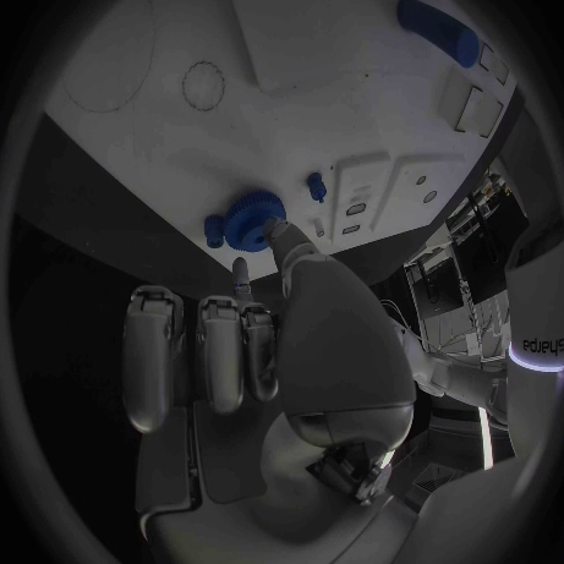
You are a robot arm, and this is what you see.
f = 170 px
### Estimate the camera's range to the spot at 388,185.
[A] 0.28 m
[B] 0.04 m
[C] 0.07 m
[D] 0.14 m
D

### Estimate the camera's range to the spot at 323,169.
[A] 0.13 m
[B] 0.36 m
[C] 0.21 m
A

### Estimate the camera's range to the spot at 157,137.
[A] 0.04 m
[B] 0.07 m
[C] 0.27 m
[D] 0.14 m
B

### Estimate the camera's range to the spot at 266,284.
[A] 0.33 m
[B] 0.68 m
A

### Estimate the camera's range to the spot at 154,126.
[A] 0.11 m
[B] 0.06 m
B

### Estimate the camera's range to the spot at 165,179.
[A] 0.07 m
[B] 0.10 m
B

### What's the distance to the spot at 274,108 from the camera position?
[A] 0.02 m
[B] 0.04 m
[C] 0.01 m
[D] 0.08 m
D

